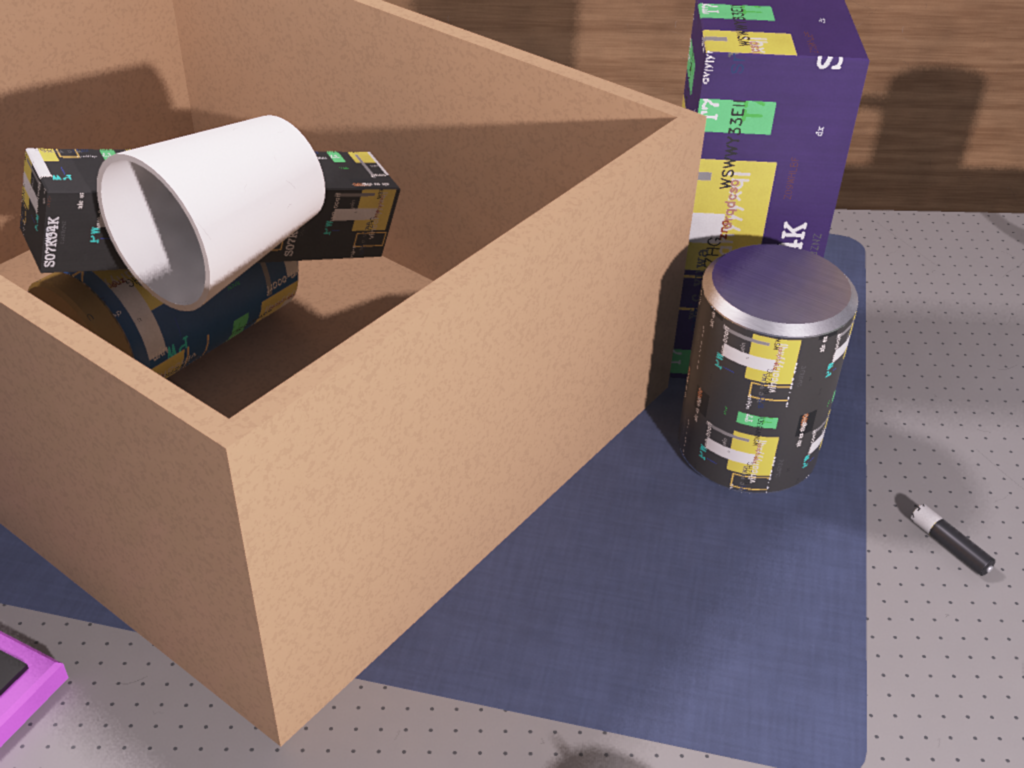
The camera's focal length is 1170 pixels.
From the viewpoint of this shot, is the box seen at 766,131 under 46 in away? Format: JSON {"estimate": true}
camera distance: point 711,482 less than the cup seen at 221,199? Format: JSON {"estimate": false}
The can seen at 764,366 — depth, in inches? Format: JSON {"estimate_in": 21.6}
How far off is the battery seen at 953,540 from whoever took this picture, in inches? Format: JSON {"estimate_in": 22.6}
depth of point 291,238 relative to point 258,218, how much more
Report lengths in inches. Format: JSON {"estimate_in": 3.8}
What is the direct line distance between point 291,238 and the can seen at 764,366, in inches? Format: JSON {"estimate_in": 10.1}
